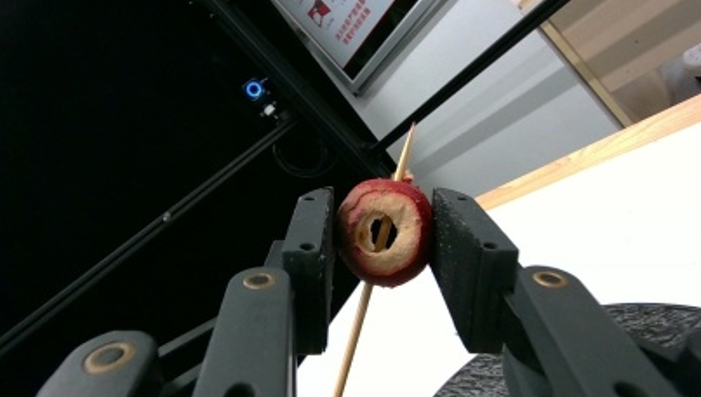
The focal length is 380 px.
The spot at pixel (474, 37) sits 129.3 centimetres from the camera.
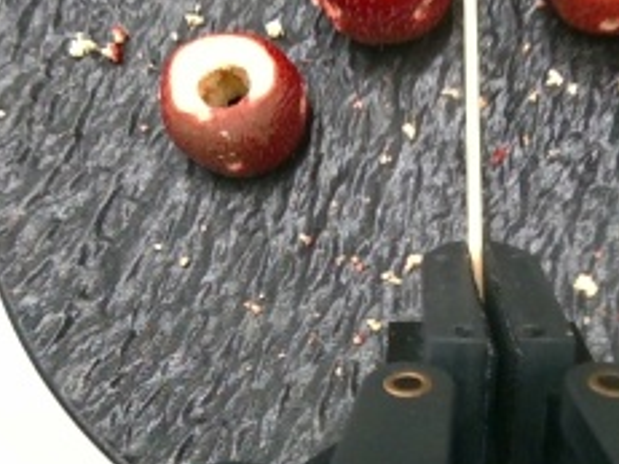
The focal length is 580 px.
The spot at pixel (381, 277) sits 12.0 centimetres from the camera.
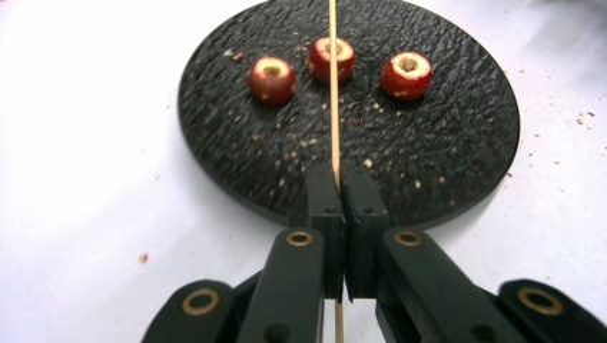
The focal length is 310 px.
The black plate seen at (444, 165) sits 17.3 centimetres from the camera.
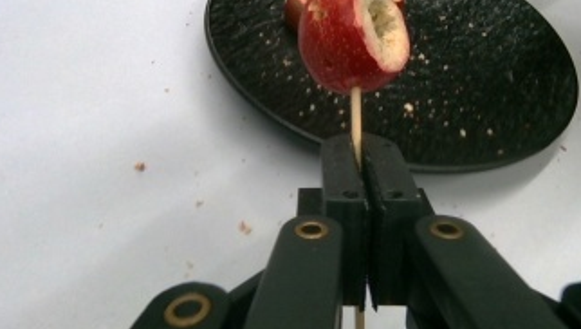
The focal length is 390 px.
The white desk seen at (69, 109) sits 19.1 centimetres from the camera.
